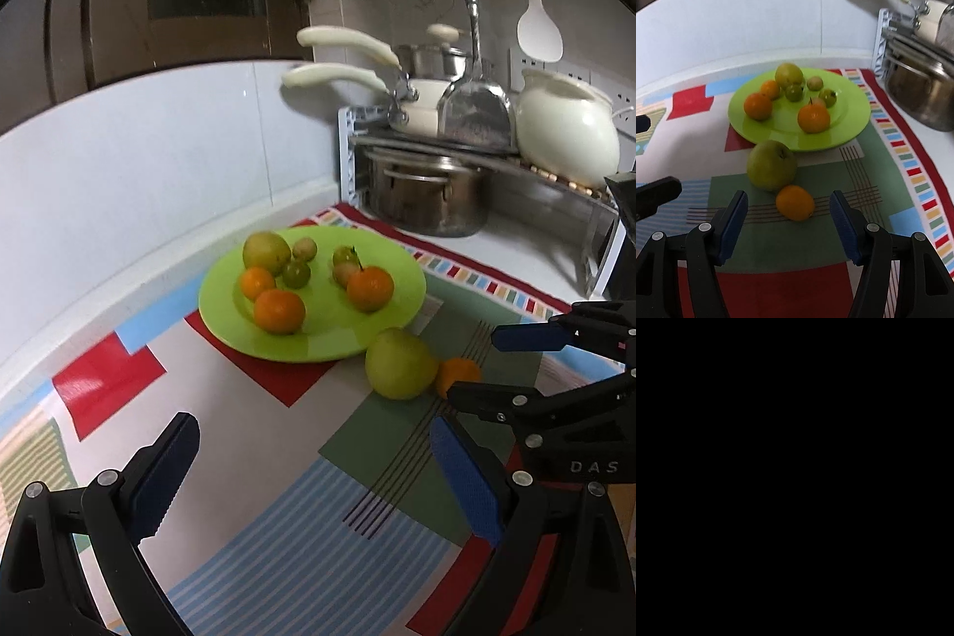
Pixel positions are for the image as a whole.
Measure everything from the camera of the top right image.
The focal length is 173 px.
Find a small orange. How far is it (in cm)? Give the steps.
Location: (795, 202)
Edge pixels: (778, 191), (811, 215)
Span in the image = sqrt((811 - 778)**2 + (215 - 191)**2) = 41 px
Real span ~ 3.6 cm
Distance = focal length * real span / span in the image = 173 * 3.6 / 41 = 15.2 cm
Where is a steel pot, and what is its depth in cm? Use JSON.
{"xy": [928, 94], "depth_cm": 19.6}
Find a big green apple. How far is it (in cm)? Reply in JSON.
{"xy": [771, 169], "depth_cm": 14.9}
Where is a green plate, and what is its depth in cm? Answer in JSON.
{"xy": [850, 128], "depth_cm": 21.1}
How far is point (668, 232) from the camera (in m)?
0.142
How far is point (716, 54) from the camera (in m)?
0.299
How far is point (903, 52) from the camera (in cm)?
19.6
